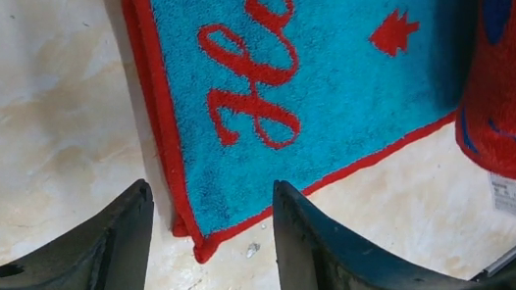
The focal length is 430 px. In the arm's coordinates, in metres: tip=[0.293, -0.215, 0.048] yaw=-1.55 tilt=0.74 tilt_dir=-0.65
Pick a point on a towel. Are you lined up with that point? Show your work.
Towel: at (301, 33)
Where the gripper would land if it went straight down: (182, 169)
Error right in the picture ≈ 0.060 m
Error up in the picture ≈ 0.051 m
Picture right, in the arm's axes = (cos(yaw), sin(yaw)) = (cos(-1.55), sin(-1.55)) = (0.021, -1.000)
Picture up, in the arm's axes = (-sin(yaw), cos(yaw)) = (1.000, 0.021)
Move = error right · picture right + error up · picture up = 0.060 · (0.021, -1.000) + 0.051 · (1.000, 0.021) = (0.052, -0.059) m
New position = tip + move = (0.293, -0.215) + (0.052, -0.059) = (0.345, -0.274) m
Distance to move = √(0.052² + (-0.059)²) = 0.079 m
Lined up (within 0.02 m)? 0.079 ≥ 0.02, so no
